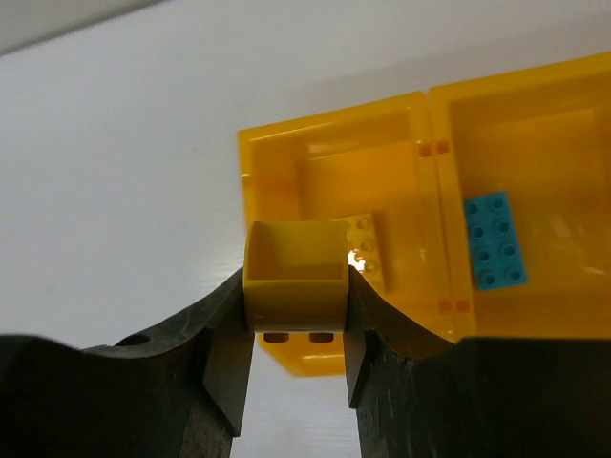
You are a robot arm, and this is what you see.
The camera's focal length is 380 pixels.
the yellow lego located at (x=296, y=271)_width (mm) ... 33
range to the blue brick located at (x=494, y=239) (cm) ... 25.1
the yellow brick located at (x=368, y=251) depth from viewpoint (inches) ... 11.1
